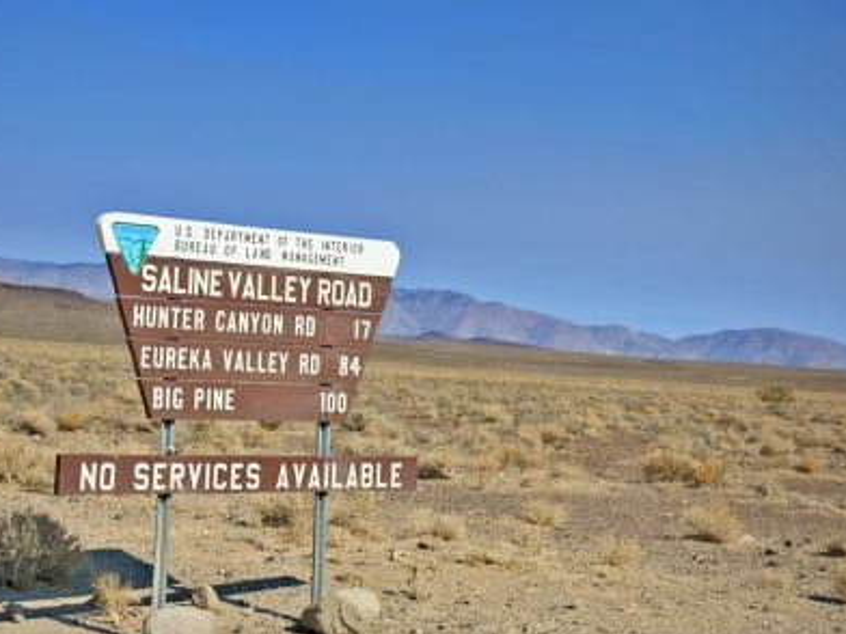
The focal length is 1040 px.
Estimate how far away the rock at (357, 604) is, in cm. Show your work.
Endpoints: (337, 590), (378, 618)
Actual span ≈ 40.0 cm
Span in pixels = √((378 - 337)² + (618 - 590)²) = 50 px
Distance = focal length × actual span / span in pixels = 1040 × 40.0 / 50 = 832.0 cm
